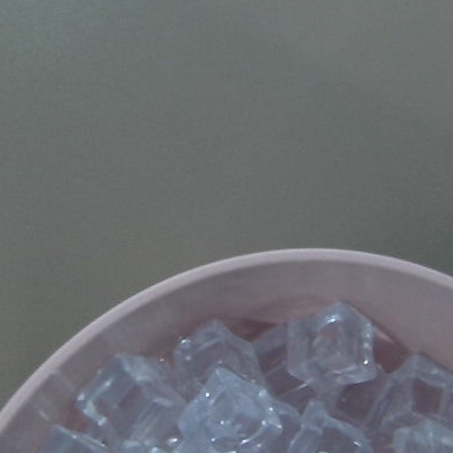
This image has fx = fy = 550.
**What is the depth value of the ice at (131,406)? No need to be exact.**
17 centimeters

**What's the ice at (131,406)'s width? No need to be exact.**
3 centimeters

